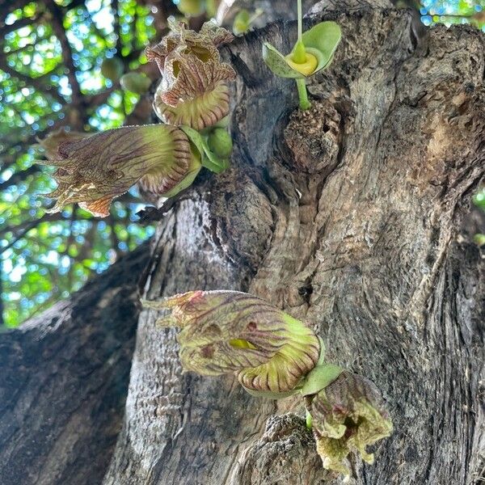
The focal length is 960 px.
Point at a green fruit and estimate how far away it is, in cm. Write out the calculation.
Location: (135, 82)
Edge pixels: (120, 80), (149, 85)
Size in the image = √((149 − 120)² + (85 − 80)²) = 29 px
True size ≈ 2.6 cm
Depth = focal length × true size / size in the image = 960 × 2.6 / 29 = 86.1 cm
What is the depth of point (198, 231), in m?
0.63
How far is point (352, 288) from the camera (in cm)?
55.2
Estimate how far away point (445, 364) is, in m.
0.54
